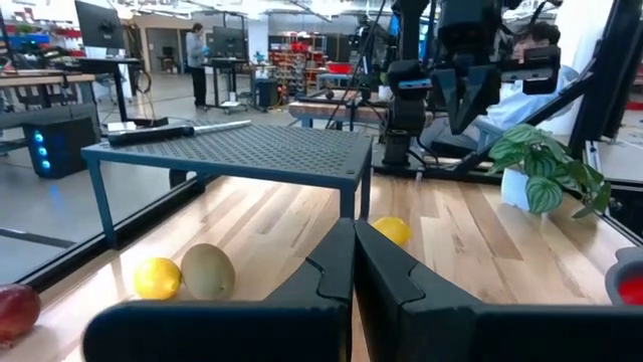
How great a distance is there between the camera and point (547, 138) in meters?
0.594

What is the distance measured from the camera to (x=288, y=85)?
4500 mm

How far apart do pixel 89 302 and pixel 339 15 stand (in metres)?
4.401

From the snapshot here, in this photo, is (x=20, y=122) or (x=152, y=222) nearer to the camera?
(x=152, y=222)

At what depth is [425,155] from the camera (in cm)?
90.5

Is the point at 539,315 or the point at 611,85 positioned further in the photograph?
the point at 611,85

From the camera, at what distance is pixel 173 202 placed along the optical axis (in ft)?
2.026

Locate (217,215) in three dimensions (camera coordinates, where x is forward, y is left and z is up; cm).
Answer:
(58.9, 19.2, -5.9)

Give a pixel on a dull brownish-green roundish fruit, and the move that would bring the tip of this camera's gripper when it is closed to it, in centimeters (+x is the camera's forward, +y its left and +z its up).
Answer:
(207, 273), offset (26.1, 14.3, -8.4)

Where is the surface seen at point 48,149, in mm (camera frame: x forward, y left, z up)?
(2803, 2398, 292)

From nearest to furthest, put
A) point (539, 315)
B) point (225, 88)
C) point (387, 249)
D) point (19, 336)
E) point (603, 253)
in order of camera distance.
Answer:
point (539, 315), point (387, 249), point (19, 336), point (603, 253), point (225, 88)

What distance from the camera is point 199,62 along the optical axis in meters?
4.385

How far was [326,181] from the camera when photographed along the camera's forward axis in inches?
13.80

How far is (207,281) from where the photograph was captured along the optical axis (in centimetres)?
36.7

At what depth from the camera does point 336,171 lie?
36.5 cm

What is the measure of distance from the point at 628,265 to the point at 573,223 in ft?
0.929

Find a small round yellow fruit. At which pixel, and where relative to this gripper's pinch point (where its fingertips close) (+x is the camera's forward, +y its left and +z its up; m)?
(156, 279), offset (0.251, 0.197, -0.088)

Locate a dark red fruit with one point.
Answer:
(14, 311)

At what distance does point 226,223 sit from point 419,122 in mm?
473

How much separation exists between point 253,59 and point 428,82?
178.42 inches
